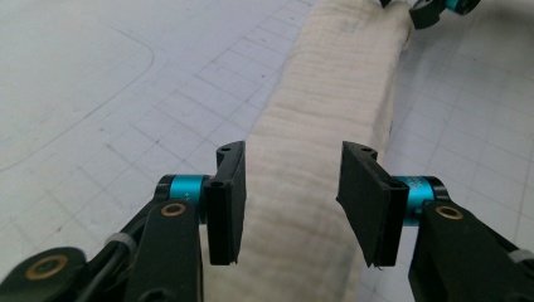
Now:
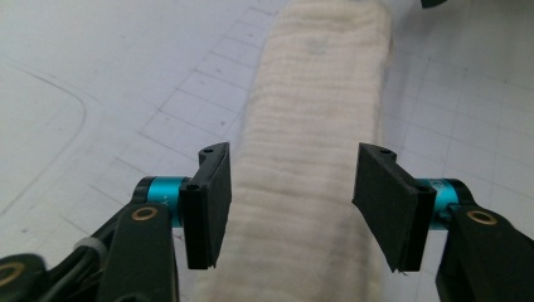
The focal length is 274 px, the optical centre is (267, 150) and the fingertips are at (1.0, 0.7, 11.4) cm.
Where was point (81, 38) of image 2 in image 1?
[154, 7]
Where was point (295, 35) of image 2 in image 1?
[331, 16]
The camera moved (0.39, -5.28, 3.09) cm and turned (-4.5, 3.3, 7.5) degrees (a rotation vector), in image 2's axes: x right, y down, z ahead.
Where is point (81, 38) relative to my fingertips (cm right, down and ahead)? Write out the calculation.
Match in image 1: (154, 7)
Lens distortion: small
Without the rotation = (154, 7) rotated by (4.5, -3.3, -7.5) degrees = (109, -8)
Disparity in y = -8 - 38 = -46 px
Pixels from centre = -8 - 150 = -158 px
Depth = (focal length · move down - pixels from centre · move ahead) / disparity = (274 · (-5.28) - (-158) · 3.09) / (-46) = (-1446.72 - (-488.22)) / (-46) = -958.5 / (-46) = 20.8 cm
Right of the camera ≈ -14.2 cm
Down from the camera ≈ -8.7 cm
From the fingertips = (right, down, depth) - fingertips = (-14.2, -8.7, 20.8) - (1.0, 0.7, 11.4) = (-15.2, -9.4, 9.4) cm
Between the fingers? no
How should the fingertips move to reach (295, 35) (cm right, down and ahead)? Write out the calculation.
Match in image 1: (331, 16)
Lens distortion: small
Without the rotation = (331, 16) rotated by (4.5, -3.3, -7.5) degrees = (297, -17)
Disparity in y = -17 - 35 = -52 px
Pixels from centre = -17 - 150 = -167 px
Depth = (focal length · move down - pixels from centre · move ahead) / disparity = (274 · (-5.28) - (-167) · 3.09) / (-52) = (-1446.72 - (-516.03)) / (-52) = -930.69 / (-52) = 17.9 cm
Right of the camera = (x - centre x) · depth / focal length = (295 - 267) · 17.9 / 274 = 1.8 cm
Down from the camera = (y - centre y) · depth / focal length = (35 - 150) · 17.9 / 274 = -7.5 cm
From the fingertips = (right, down, depth) - fingertips = (1.8, -7.5, 17.9) - (1.0, 0.7, 11.4) = (0.8, -8.2, 6.5) cm
Between the fingers? no
